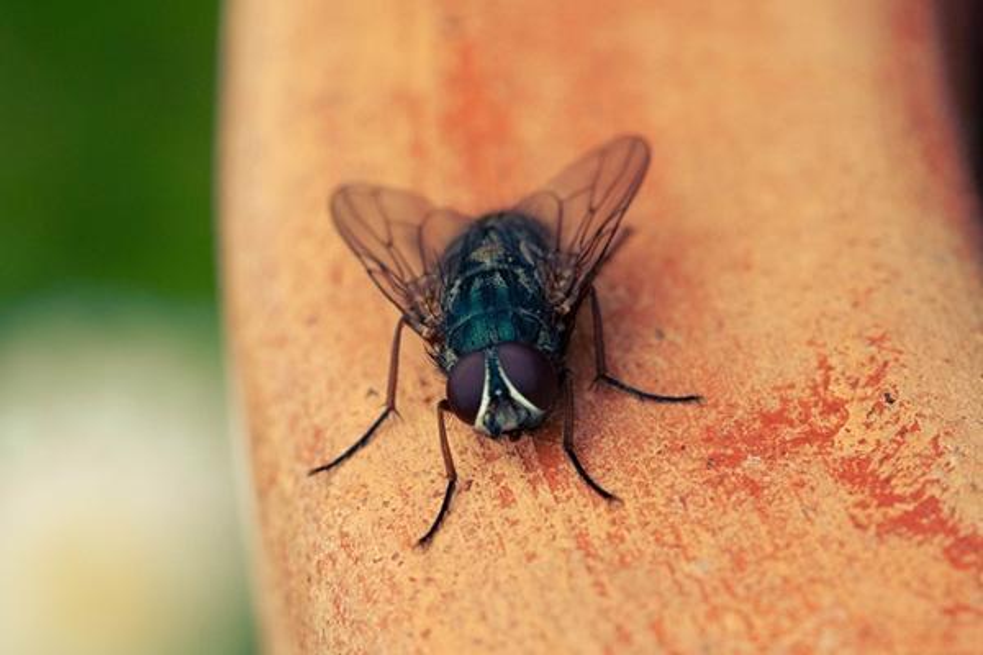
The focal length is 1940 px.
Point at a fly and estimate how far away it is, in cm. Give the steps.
Position in the image: (497, 293)
Opposite edges: (421, 542), (621, 136)
Size in pixels = √((621 − 421)² + (542 − 136)²) = 453 px
Actual size ≈ 1.2 cm
Depth = focal length × actual size / size in pixels = 1940 × 1.2 / 453 = 5.1 cm
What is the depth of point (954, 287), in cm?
4.7
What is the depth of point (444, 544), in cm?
4.2
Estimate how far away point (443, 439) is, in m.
0.05
